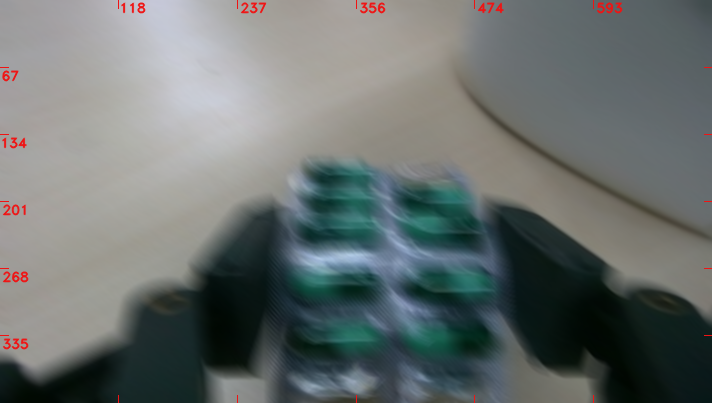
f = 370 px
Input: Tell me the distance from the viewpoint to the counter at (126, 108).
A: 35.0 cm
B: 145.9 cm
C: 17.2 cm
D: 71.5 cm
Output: C: 17.2 cm
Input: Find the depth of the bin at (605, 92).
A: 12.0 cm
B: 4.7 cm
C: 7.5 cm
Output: A: 12.0 cm
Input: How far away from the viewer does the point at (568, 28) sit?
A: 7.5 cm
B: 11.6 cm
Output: B: 11.6 cm
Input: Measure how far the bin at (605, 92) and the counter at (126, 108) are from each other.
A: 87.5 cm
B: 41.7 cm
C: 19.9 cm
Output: C: 19.9 cm
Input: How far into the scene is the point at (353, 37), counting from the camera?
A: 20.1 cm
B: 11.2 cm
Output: A: 20.1 cm
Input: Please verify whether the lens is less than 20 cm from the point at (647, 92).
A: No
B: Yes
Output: B: Yes
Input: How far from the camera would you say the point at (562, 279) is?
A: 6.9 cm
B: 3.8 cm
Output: A: 6.9 cm
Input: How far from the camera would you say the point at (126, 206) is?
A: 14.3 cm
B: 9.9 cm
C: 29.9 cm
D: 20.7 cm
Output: A: 14.3 cm
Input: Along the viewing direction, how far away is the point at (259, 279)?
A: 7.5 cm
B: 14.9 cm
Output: A: 7.5 cm
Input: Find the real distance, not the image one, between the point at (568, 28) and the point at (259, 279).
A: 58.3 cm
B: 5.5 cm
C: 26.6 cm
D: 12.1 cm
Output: D: 12.1 cm
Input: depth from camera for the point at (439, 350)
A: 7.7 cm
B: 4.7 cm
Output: A: 7.7 cm
